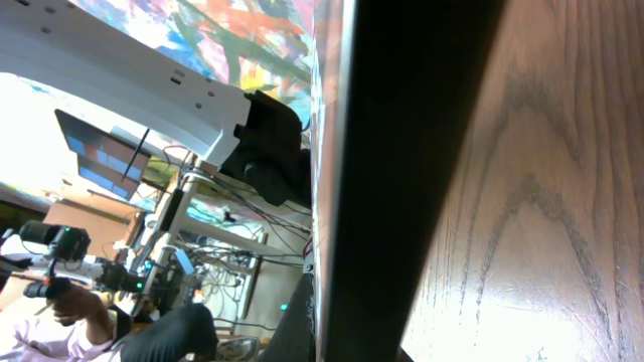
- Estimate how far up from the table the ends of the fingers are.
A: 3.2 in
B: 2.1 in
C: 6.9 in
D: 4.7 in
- C: 6.9 in
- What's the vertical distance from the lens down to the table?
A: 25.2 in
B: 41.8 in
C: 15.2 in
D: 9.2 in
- D: 9.2 in
